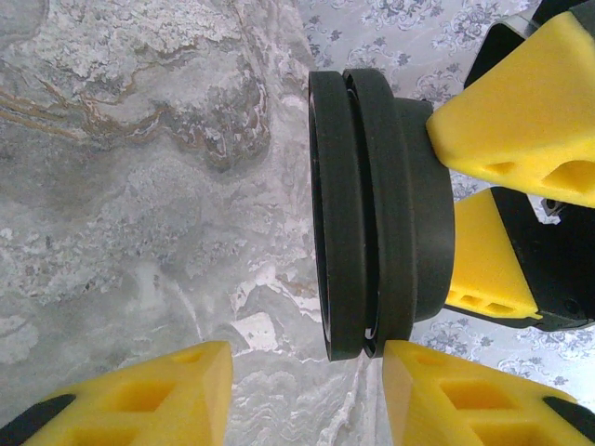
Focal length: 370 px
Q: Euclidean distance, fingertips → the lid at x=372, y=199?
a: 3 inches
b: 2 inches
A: b
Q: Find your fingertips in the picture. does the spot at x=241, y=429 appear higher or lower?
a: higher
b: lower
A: b
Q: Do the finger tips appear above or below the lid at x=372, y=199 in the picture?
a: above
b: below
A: b
